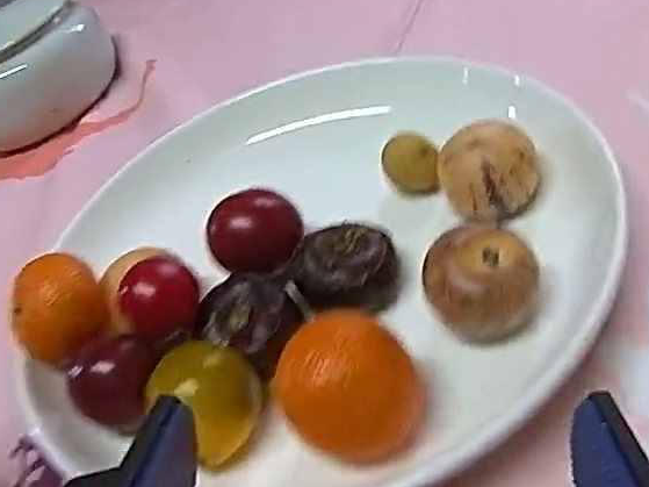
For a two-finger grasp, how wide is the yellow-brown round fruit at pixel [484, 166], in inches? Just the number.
1.6
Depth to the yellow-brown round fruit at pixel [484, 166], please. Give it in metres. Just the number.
0.279
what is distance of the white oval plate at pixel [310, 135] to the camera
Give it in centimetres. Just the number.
36.6
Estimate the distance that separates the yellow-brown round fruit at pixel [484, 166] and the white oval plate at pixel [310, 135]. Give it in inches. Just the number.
4.7
